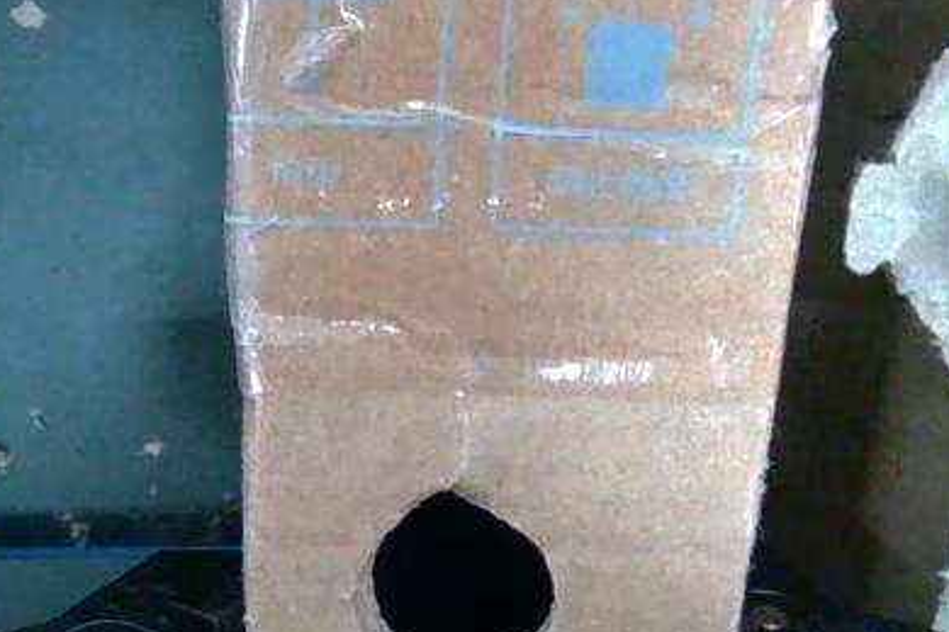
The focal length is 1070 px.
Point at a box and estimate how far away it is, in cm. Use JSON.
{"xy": [526, 40], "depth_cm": 8.7}
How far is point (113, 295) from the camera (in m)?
0.273
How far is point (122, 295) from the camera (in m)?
0.274
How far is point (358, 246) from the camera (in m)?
0.092
